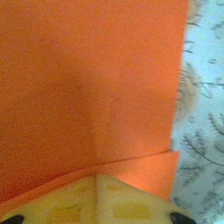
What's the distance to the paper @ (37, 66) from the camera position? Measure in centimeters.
6.9

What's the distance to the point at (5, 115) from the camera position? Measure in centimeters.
6.8

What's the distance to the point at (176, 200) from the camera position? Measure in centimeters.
13.5

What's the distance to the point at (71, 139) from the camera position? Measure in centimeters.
8.2

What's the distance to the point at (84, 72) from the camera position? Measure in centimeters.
7.7

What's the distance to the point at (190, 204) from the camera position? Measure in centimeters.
14.5

